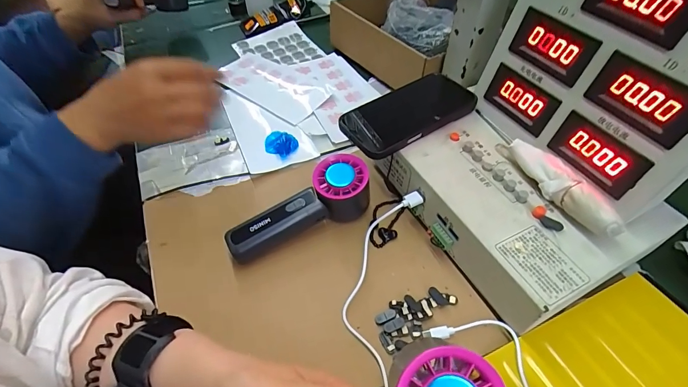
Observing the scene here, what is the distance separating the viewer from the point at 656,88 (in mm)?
274

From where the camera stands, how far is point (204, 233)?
0.44 metres

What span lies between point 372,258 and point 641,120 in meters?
0.26

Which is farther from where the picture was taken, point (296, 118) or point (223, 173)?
point (296, 118)

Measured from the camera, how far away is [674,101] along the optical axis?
266 mm

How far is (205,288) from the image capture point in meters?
0.43

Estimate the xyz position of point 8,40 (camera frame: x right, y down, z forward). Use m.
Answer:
(-0.534, -0.243, 0.574)

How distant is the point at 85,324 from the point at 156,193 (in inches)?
7.42

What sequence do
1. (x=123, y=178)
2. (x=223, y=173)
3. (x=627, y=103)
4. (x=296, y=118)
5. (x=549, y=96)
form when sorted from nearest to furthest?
(x=627, y=103) < (x=549, y=96) < (x=223, y=173) < (x=296, y=118) < (x=123, y=178)

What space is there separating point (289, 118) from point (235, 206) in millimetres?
148

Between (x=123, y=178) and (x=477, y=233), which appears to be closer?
(x=477, y=233)

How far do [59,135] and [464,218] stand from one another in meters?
0.41

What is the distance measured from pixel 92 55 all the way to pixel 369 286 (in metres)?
0.64

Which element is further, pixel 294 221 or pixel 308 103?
pixel 308 103

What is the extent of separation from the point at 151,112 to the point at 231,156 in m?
0.12

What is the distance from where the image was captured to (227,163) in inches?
17.73

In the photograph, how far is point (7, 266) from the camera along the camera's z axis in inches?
10.69

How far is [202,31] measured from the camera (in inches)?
27.31

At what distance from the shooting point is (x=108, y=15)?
56.7 centimetres

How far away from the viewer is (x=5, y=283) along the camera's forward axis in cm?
26.5

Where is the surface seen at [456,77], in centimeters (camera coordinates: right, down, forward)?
(14.4, -14.8, 45.9)

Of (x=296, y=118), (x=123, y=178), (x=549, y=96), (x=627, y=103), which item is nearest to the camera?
(x=627, y=103)

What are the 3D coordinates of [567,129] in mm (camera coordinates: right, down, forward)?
(207, -59, 333)
